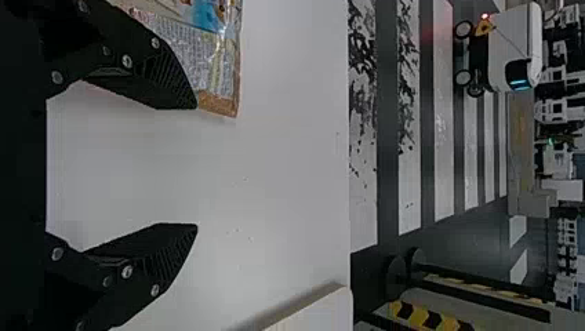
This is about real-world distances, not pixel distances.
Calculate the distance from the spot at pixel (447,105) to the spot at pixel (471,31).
That's roughly 0.75m.
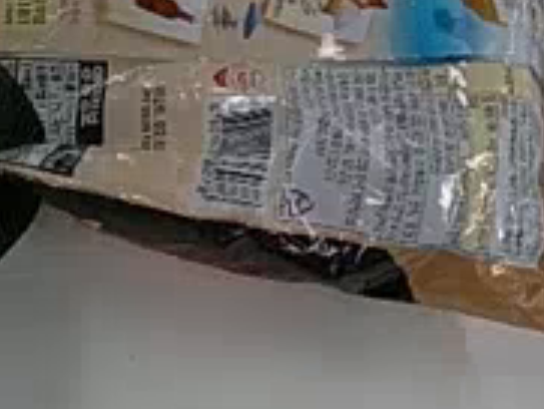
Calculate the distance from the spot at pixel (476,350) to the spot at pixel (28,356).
That's roughly 0.14m.
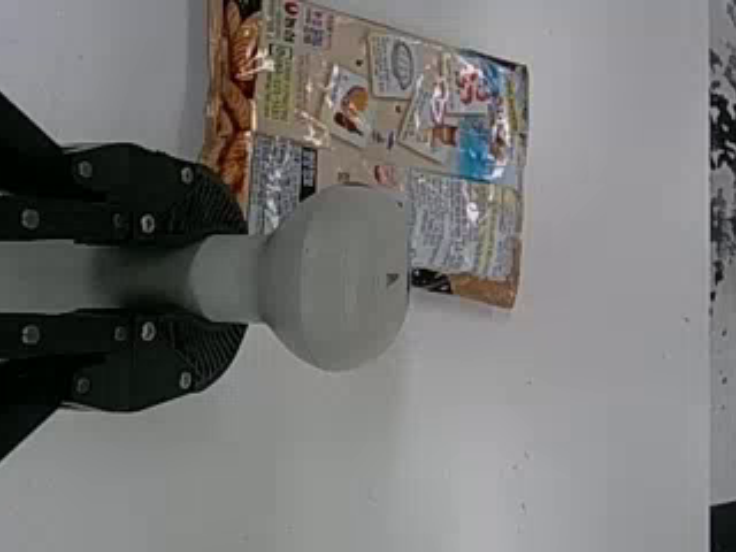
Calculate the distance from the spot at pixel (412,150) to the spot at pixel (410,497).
That's roughly 0.22m.
